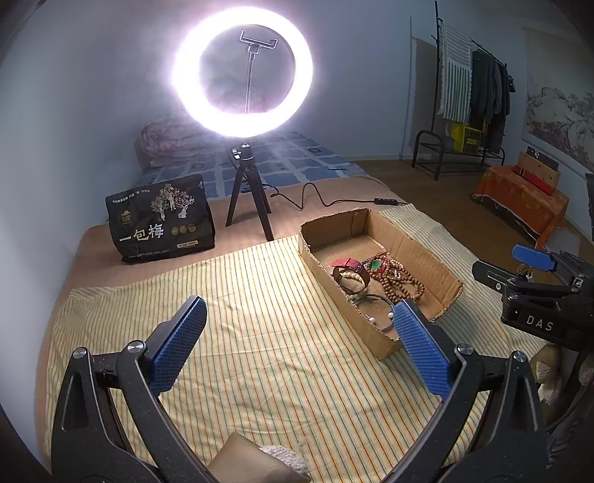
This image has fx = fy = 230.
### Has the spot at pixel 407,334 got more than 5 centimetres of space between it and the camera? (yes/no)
yes

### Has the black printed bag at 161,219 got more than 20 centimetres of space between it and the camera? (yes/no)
yes

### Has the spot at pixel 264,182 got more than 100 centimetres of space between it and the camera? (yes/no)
no

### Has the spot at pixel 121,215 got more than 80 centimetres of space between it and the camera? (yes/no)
no

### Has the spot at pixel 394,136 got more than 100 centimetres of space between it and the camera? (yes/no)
yes

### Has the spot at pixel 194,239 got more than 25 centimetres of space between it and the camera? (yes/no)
yes

